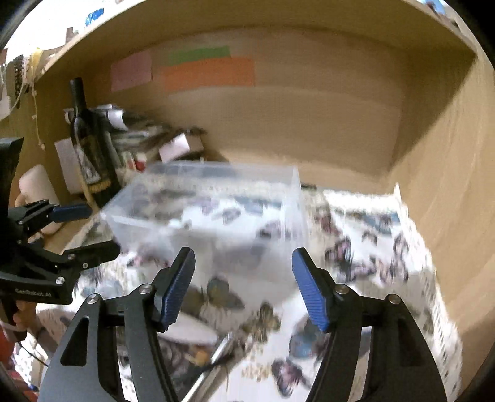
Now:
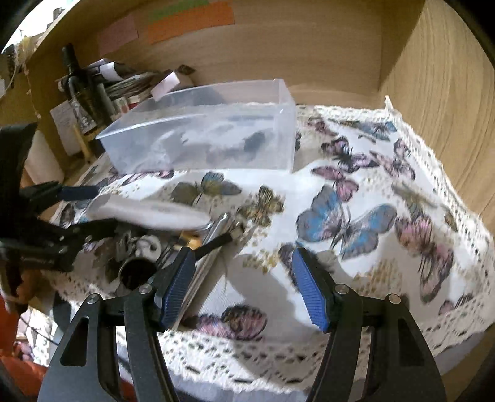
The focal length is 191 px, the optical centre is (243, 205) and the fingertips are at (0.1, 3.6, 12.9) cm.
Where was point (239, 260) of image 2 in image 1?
[239, 370]
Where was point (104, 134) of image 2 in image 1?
[108, 212]
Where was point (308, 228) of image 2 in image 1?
[298, 344]
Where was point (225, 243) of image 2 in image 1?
[228, 359]
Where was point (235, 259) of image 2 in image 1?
[236, 370]
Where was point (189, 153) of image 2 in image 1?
[195, 246]
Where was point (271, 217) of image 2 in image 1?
[269, 334]
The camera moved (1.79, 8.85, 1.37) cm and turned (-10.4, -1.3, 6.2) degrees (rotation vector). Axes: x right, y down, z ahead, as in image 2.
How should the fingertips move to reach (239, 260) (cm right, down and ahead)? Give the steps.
Same point in image 1: (239, 370)
Lens distortion: too large to triangulate
Depth ≈ 14.4 cm
Right of the camera ≈ -0.3 cm
Down from the camera ≈ 4.3 cm
Offset = (right, down, depth) - fingertips = (-0.3, 4.3, 14.4) - (0.1, 3.6, 12.9) = (-0.4, 0.7, 1.5) cm
Between the fingers? maybe
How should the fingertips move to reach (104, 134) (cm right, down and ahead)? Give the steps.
Same point in image 1: (108, 212)
Lens distortion: too large to triangulate
Depth ≈ 19.5 cm
Right of the camera ≈ -18.9 cm
Down from the camera ≈ -9.6 cm
Offset = (right, down, depth) - fingertips = (-18.9, -9.6, 19.5) - (0.1, 3.6, 12.9) = (-19.0, -13.2, 6.6) cm
Between the fingers? no
